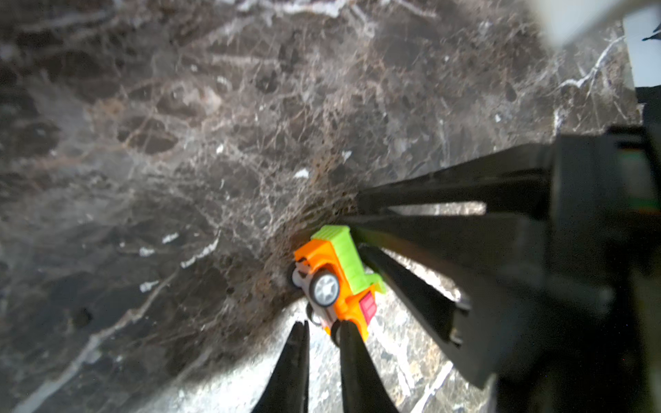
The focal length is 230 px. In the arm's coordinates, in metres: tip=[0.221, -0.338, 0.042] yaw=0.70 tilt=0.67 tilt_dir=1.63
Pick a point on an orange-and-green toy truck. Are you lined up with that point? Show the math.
Orange-and-green toy truck: at (334, 272)
Spot straight below the gripper: (319, 326)
Offset right in the image: about 0.005 m
Offset up in the image: about 0.022 m
Image right, in the arm's axes = (cos(yaw), sin(yaw)) = (cos(0.70), sin(0.70)) = (0.765, 0.644)
Image up, in the arm's axes = (-sin(yaw), cos(yaw)) = (-0.644, 0.765)
Move = offset right * image right + offset up * image up = 0.005 * (0.765, 0.644) + 0.022 * (-0.644, 0.765) = (-0.010, 0.020) m
Goal = tip + move = (0.221, -0.338) + (-0.010, 0.020) = (0.211, -0.318) m
Length of the move = sqrt((-0.010)^2 + 0.020^2) = 0.022 m
Lined up (within 0.02 m)? 0.022 >= 0.02, so no
